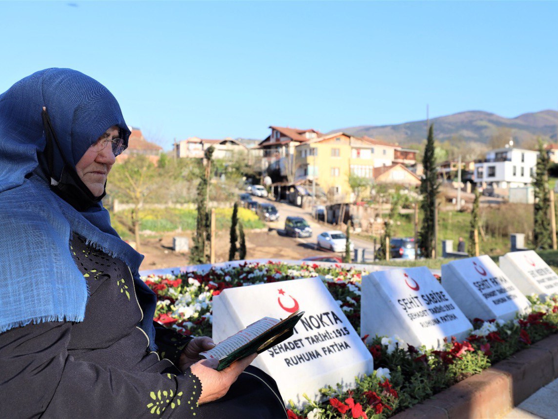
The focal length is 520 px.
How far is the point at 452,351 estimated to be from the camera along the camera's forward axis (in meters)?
3.60

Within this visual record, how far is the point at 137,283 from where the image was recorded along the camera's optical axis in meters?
2.08

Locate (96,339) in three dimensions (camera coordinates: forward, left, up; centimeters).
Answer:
(166, 58, -41)

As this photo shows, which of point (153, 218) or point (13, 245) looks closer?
point (13, 245)

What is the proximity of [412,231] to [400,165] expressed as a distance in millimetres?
15850

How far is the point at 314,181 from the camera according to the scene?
2123 inches

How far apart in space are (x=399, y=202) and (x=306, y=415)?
4314cm

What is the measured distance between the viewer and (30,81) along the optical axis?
1.65 metres

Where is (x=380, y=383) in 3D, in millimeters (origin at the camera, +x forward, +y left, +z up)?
(3087, -600, -1034)

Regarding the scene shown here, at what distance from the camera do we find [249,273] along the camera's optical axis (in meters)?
7.17

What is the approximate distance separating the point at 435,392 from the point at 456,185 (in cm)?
6531

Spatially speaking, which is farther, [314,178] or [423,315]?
[314,178]

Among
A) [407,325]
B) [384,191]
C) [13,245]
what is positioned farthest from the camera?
[384,191]

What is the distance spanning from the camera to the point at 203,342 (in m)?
2.19

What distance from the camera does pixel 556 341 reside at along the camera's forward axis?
14.4 feet

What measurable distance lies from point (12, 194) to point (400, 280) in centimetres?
317

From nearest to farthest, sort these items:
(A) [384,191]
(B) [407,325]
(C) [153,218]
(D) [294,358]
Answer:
1. (D) [294,358]
2. (B) [407,325]
3. (C) [153,218]
4. (A) [384,191]

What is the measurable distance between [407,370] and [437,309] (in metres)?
0.88

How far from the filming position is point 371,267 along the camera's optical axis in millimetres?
9423

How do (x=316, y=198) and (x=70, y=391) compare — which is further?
(x=316, y=198)

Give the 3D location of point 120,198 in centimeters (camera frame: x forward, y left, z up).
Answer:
(2459, 748, 53)

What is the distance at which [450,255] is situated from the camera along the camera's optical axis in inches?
785

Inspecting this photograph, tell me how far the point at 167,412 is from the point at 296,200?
51357 mm
